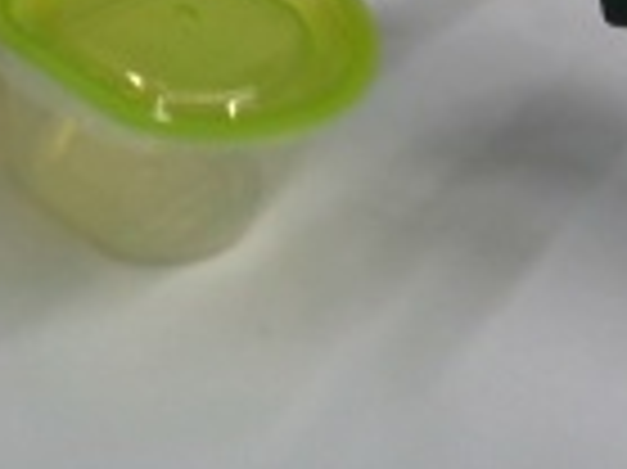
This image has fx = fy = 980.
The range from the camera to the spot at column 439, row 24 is 41cm.
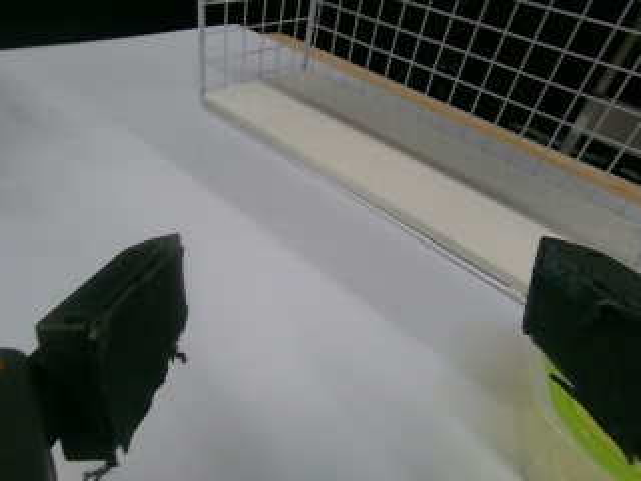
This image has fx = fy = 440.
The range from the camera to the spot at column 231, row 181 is 35cm.
